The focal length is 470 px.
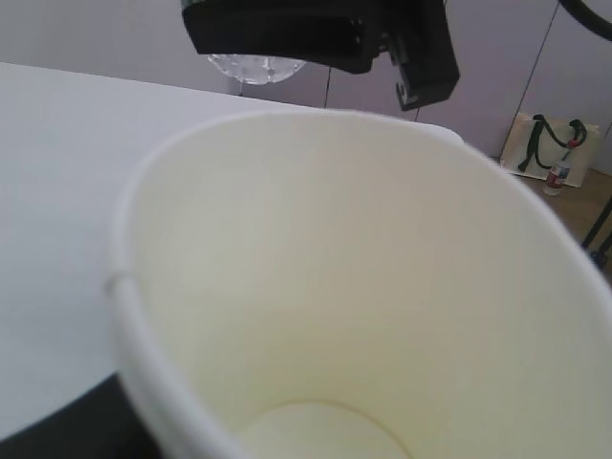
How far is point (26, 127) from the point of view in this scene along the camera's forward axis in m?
0.376

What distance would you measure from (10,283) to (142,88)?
0.925ft

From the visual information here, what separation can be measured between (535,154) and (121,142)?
5.949 feet

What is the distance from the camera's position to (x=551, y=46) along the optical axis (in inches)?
65.00

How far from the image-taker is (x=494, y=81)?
1.733m

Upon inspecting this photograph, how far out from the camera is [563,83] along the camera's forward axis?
67.91 inches

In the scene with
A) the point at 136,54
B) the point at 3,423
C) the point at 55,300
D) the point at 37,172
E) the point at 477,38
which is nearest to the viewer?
the point at 3,423

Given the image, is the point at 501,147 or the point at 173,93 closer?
the point at 173,93

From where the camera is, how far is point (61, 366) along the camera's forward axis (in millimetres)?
204

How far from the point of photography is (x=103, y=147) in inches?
14.29

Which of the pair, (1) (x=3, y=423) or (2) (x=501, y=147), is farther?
(2) (x=501, y=147)

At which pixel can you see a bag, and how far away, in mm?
(544,142), 1833 mm

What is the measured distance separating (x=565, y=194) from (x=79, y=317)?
1.941m

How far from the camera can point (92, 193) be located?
311 millimetres

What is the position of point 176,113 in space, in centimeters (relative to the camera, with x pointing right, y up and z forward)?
(-11.8, 9.2, 43.0)

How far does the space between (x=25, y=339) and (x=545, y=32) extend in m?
1.835

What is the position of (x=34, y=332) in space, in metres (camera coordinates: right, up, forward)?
(-0.124, -0.054, 0.217)

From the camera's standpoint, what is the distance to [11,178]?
0.315 meters
